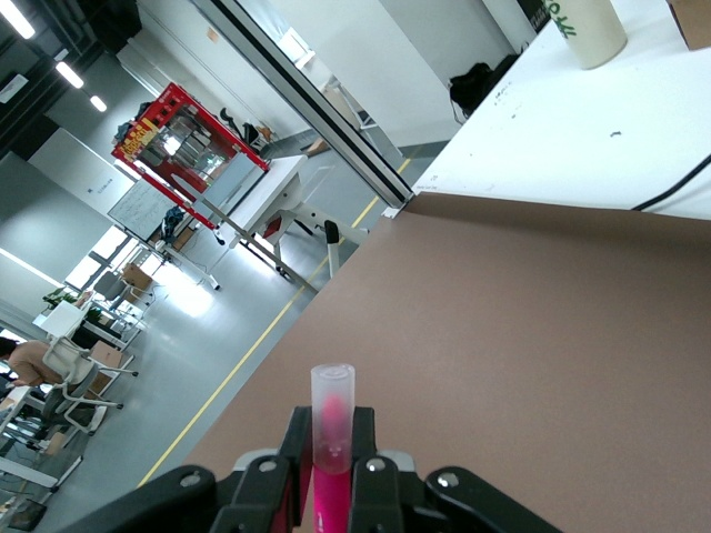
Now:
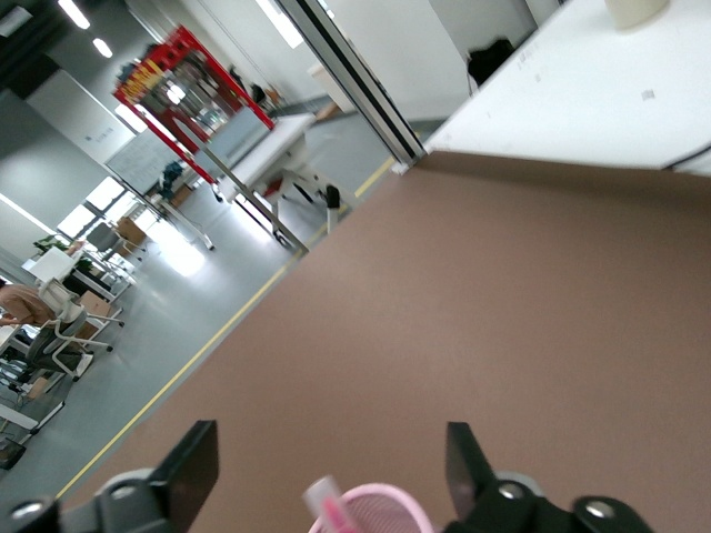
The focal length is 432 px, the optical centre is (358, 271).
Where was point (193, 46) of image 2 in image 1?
[185, 100]
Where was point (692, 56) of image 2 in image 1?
[651, 94]
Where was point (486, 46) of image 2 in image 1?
[464, 71]
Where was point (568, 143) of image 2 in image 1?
[546, 183]
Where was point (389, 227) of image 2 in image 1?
[386, 272]
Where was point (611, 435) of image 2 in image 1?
[607, 482]
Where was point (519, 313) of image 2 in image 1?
[513, 360]
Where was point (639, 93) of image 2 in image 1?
[607, 134]
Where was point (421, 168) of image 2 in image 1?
[411, 211]
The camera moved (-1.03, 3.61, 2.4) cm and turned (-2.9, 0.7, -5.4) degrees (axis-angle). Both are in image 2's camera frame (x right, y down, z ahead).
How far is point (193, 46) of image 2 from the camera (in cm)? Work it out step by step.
In image 1: (185, 100)
Lens distortion: small
Without the rotation = (185, 100) rotated by (2.9, -0.7, 5.4) degrees = (193, 57)
Parallax in y = 57 - 46 = 11 px
Pixels from centre = 57 - 271 = -214 px
Depth = (focal length · move down - pixels from centre · move ahead) / parallax = (432 · 3.61 - (-214) · 2.4) / 11 = (1559.52 - (-513.6)) / 11 = 2073.12 / 11 = 188.5 cm
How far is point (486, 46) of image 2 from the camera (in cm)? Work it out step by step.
In image 1: (464, 71)
Lens distortion: small
Without the rotation = (464, 71) rotated by (2.9, -0.7, 5.4) degrees = (481, 56)
Parallax in y = 56 - 46 = 10 px
Pixels from centre = 56 - 271 = -215 px
Depth = (focal length · move down - pixels from centre · move ahead) / parallax = (432 · 3.61 - (-215) · 2.4) / 10 = (1559.52 - (-516)) / 10 = 2075.52 / 10 = 207.6 cm
